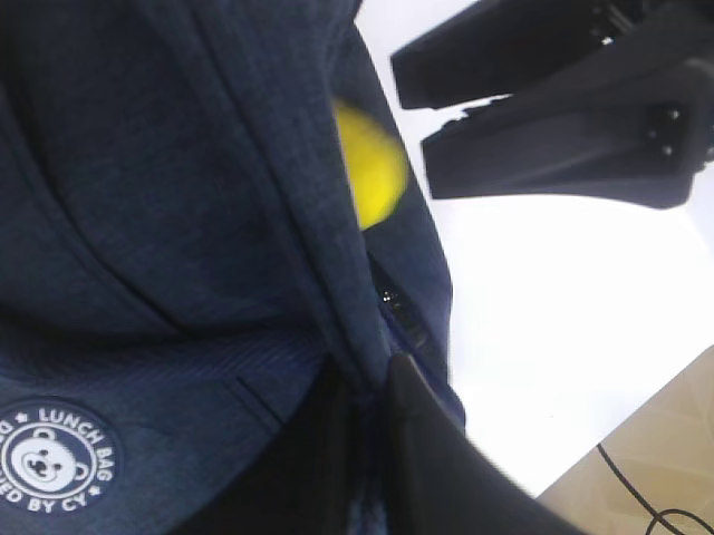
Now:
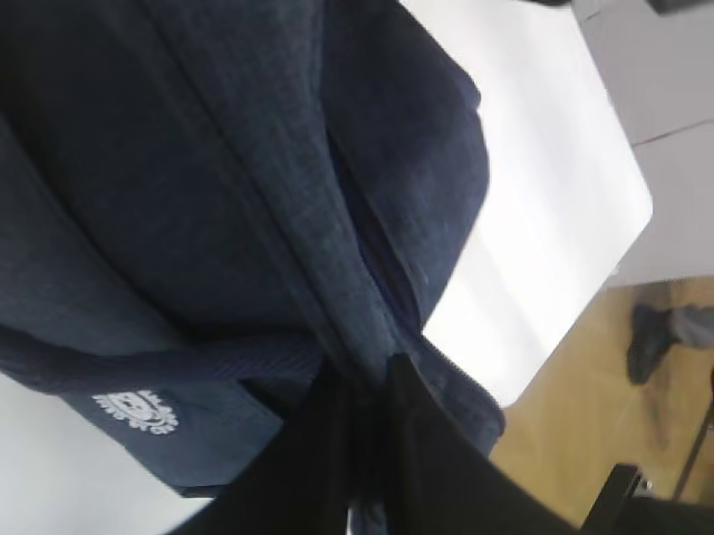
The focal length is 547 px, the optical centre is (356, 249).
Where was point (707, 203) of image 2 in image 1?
out of view
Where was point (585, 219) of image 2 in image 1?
out of view
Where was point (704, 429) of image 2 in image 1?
out of view
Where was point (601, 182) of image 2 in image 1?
out of view
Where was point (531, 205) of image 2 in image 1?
out of view
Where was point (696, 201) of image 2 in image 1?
out of view
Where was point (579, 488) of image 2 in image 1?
out of view
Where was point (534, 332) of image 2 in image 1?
out of view
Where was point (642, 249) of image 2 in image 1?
out of view
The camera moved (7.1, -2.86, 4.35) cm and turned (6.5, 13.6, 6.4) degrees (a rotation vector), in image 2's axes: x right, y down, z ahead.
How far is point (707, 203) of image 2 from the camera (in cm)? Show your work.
Match in image 1: out of view, so can't triangulate
Estimated depth ≈ 155.1 cm
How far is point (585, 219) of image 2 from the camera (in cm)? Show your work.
Match in image 1: out of view, so can't triangulate
Estimated depth ≈ 64.8 cm
